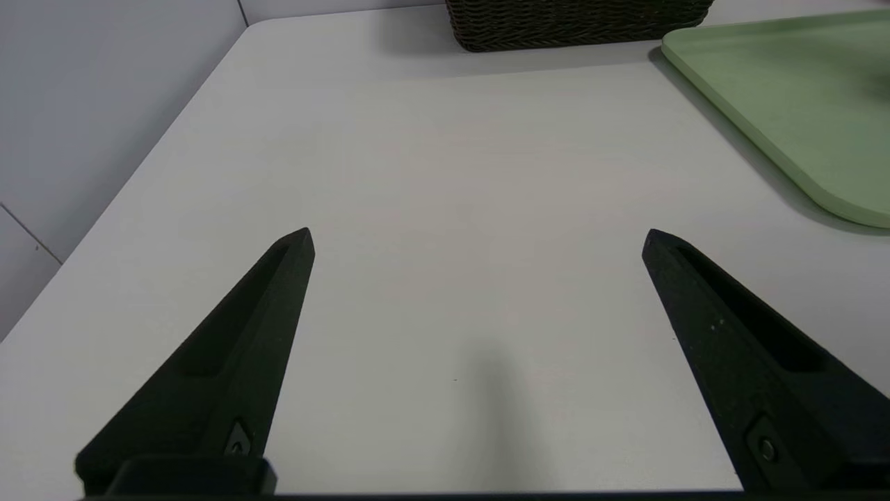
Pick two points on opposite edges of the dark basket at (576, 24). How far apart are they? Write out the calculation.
Physical span ≈ 22.8 cm
Opposite edges: (452, 26), (692, 26)
Span in pixels = 692 − 452 = 240 px
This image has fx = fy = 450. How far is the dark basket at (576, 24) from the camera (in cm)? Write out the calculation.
Distance from the camera = focal length × physical span / span in pixels = 450 × 22.8 / 240 = 42.8 cm
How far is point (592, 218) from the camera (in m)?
0.261
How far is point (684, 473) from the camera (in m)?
0.162
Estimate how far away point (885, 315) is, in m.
0.201
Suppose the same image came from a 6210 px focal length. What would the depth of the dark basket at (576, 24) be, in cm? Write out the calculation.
Distance from the camera = focal length × physical span / span in pixels = 6210 × 22.8 / 240 = 590.0 cm
